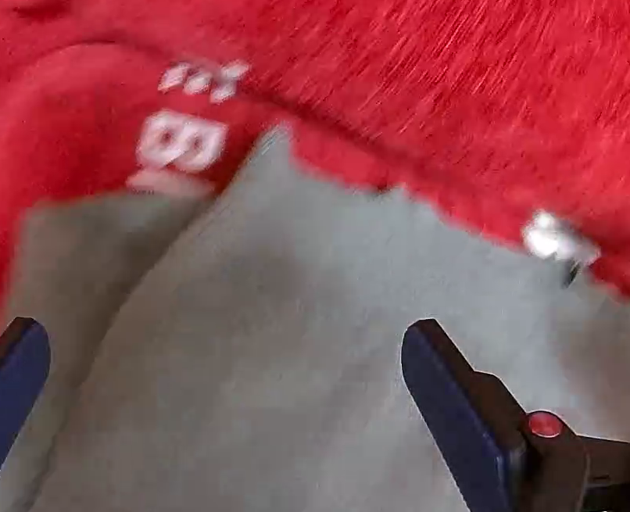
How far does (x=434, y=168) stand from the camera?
248 mm

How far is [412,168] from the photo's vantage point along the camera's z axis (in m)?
0.249

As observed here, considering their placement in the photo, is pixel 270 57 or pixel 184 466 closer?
pixel 184 466

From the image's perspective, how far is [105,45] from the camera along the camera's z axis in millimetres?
214

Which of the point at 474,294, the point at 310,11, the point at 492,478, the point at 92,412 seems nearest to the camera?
the point at 492,478

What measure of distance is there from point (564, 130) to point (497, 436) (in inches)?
7.04

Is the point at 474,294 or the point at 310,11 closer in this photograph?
the point at 310,11

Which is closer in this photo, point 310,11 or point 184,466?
point 184,466

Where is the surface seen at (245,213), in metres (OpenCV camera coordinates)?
(-0.027, -0.017, 0.188)

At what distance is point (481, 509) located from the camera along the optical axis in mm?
80

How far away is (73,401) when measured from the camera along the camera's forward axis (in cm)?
13.0

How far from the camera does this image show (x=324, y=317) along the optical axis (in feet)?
0.609

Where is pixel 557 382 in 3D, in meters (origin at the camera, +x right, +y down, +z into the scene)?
(0.134, 0.071, 0.236)

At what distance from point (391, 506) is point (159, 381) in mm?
98

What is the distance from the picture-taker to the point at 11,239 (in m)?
0.157

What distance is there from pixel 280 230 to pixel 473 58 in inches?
4.21

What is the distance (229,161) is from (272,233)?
4.2 cm

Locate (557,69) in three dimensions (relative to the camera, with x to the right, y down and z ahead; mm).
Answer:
(108, -74, 180)

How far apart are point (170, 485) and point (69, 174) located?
0.419 feet

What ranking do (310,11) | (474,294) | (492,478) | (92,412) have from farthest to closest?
(474,294) > (310,11) > (92,412) > (492,478)

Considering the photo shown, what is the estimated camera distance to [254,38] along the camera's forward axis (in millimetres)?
190

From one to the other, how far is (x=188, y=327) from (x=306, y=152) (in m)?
0.108

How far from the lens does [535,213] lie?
10.79 inches
